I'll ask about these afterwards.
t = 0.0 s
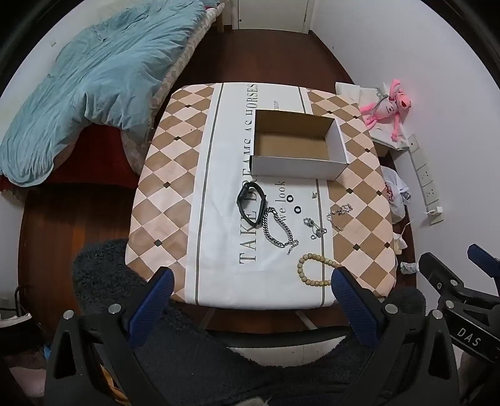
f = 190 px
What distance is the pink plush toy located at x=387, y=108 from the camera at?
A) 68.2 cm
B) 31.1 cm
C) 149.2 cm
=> A
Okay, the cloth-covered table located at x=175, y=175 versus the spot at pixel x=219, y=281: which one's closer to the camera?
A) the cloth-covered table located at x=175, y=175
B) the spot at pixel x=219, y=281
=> B
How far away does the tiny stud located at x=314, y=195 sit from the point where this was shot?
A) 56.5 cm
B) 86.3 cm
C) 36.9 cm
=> C
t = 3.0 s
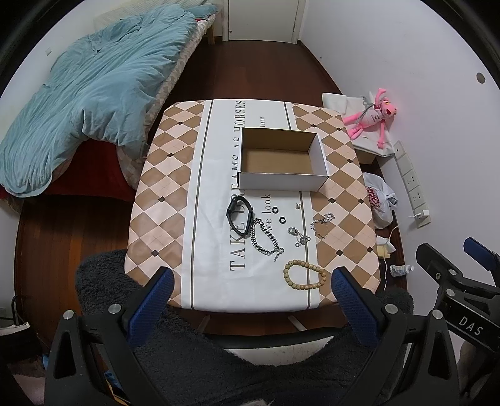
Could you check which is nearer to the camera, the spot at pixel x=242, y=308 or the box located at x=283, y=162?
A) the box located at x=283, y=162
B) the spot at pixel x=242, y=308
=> B
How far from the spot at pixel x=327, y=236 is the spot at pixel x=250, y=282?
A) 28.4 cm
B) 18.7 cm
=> B
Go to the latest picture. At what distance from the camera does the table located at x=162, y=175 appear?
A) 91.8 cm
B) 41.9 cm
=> B
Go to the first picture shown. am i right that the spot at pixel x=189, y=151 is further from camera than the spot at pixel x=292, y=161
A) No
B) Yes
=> B
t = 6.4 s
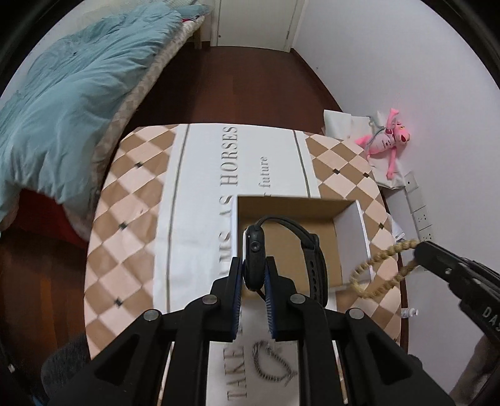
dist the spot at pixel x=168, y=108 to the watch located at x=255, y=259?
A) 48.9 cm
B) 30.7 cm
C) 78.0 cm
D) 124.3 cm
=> D
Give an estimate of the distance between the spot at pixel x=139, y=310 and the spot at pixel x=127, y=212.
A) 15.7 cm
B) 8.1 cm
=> A
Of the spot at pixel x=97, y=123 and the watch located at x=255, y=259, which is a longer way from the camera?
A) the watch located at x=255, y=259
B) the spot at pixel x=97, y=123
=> B
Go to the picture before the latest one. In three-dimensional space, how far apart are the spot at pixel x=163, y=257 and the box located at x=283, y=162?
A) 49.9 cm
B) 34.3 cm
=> B
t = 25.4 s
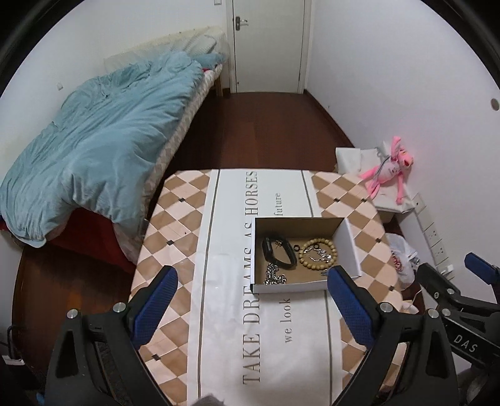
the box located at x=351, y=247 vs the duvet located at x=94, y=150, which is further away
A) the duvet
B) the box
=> A
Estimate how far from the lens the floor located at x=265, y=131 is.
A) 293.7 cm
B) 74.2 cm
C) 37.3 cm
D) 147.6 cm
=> D
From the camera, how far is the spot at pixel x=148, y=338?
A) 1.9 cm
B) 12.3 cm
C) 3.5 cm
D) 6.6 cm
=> D
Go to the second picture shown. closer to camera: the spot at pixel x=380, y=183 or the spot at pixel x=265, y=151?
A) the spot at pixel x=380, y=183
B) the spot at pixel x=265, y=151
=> B
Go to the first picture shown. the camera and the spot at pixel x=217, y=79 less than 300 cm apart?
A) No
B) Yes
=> B
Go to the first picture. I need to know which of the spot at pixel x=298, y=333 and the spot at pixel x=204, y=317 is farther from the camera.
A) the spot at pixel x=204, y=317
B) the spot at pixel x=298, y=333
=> A
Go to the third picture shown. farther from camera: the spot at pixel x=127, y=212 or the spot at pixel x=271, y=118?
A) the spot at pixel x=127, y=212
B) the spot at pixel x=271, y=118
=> B
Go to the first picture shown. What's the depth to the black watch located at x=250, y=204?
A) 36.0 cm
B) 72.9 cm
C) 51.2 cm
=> A
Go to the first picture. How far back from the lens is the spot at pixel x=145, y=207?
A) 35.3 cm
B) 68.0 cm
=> A
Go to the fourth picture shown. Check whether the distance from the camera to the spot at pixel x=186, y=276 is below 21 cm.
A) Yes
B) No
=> B
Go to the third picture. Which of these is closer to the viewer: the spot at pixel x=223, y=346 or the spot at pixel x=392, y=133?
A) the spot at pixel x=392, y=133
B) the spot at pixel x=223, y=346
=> B
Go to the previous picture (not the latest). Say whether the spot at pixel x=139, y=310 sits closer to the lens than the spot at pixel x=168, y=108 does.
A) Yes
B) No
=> A
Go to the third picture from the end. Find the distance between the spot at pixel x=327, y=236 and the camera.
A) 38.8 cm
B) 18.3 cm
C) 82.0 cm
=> A
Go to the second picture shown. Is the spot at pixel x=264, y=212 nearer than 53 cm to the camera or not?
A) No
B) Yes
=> B
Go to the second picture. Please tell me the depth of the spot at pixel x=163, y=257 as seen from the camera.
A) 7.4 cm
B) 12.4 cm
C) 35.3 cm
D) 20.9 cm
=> C
